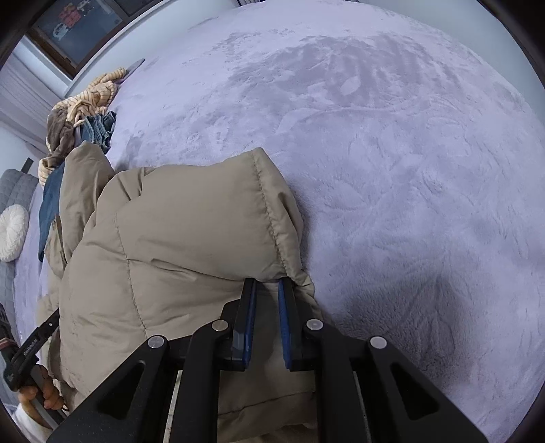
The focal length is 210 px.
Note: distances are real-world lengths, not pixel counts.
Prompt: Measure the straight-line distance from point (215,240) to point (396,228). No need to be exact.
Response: 99mm

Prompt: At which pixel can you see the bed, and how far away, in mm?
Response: (392,153), 116mm

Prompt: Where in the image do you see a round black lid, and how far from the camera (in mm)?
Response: not in this picture

